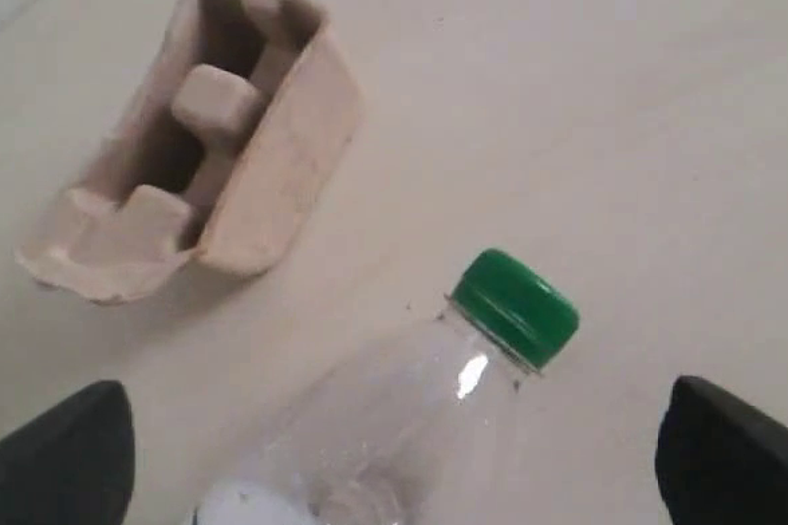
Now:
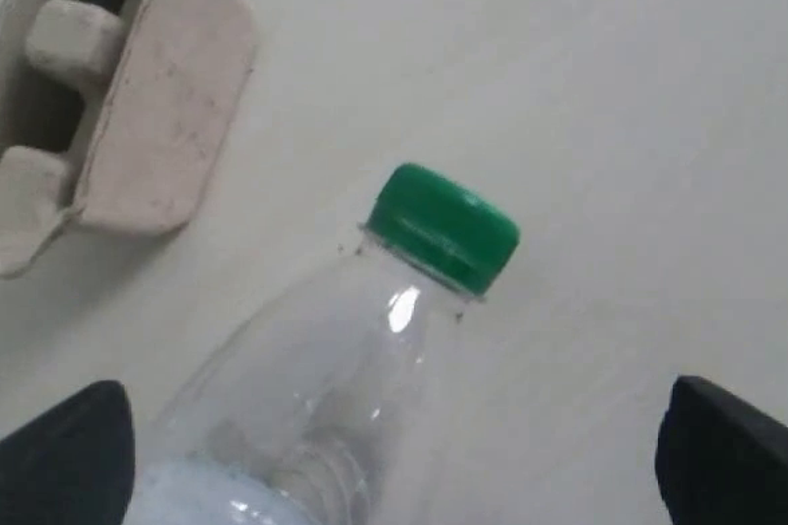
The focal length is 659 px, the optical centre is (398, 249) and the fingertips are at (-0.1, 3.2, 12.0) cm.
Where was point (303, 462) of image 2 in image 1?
[352, 499]
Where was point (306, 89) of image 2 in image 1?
[397, 162]
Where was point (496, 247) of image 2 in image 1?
[558, 329]
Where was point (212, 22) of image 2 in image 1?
[331, 99]
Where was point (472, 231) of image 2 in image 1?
[540, 313]
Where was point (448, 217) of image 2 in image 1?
[521, 299]
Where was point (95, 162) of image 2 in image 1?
[223, 211]
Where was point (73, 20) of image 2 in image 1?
[219, 86]
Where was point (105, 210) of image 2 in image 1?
[219, 252]
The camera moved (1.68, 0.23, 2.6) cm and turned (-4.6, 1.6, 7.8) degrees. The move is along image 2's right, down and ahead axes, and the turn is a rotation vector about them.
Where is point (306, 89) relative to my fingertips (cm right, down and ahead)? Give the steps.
In image 1: (397, 162)
Lens distortion: small
Without the rotation = (397, 162) rotated by (4.6, -1.6, -7.8) degrees = (363, 110)
Parallax in x = 363 - 306 = 57 px
Pixels from centre = 363 - 398 = -35 px
Depth = (focal length × move right - pixels from centre × move ahead) / parallax = (659 × 1.68 - (-35) × 2.6) / 57 = (1107.12 - (-91)) / 57 = 1198.12 / 57 = 21.0 cm
Right of the camera = (x - centre x) × depth / focal length = (306 - 398) × 21.0 / 659 = -2.9 cm
Down from the camera = (y - centre y) × depth / focal length = (89 - 249) × 21.0 / 659 = -5.1 cm
From the fingertips = (right, down, depth) - fingertips = (-2.9, -5.1, 21.0) - (-0.1, 3.2, 12.0) = (-2.8, -8.3, 9.0) cm
Would closing now pinch that exact spot? no
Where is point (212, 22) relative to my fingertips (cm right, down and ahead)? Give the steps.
In image 1: (331, 99)
Lens distortion: small
Without the rotation = (331, 99) rotated by (4.6, -1.6, -7.8) degrees = (287, 54)
Parallax in x = 287 - 212 = 75 px
Pixels from centre = 287 - 398 = -111 px
Depth = (focal length × move right - pixels from centre × move ahead) / parallax = (659 × 1.68 - (-111) × 2.6) / 75 = (1107.12 - (-288.6)) / 75 = 1395.72 / 75 = 18.6 cm
Right of the camera = (x - centre x) × depth / focal length = (212 - 398) × 18.6 / 659 = -5.2 cm
Down from the camera = (y - centre y) × depth / focal length = (22 - 249) × 18.6 / 659 = -6.4 cm
From the fingertips = (right, down, depth) - fingertips = (-5.2, -6.4, 18.6) - (-0.1, 3.2, 12.0) = (-5.1, -9.6, 6.6) cm
Would closing now pinch that exact spot? no
